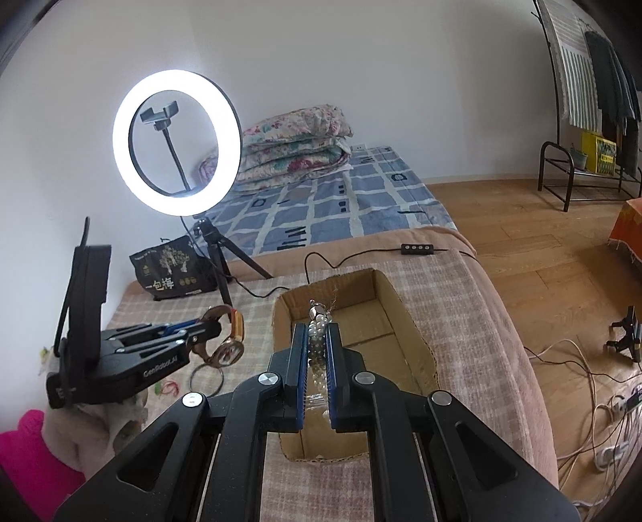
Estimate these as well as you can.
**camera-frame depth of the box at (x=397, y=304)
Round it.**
approximately 32 cm

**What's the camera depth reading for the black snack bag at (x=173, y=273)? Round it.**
approximately 53 cm

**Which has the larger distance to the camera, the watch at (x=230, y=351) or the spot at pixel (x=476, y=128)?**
the spot at pixel (x=476, y=128)

